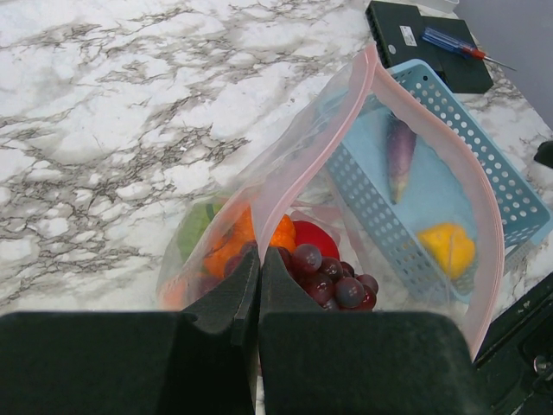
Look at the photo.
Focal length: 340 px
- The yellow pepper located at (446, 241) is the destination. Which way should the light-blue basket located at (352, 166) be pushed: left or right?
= right
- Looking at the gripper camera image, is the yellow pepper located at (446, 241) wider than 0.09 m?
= No
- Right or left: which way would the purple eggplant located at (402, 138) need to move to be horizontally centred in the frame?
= left
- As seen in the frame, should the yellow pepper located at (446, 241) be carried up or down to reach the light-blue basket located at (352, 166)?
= up
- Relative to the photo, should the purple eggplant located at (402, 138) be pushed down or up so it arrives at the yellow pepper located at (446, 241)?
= down
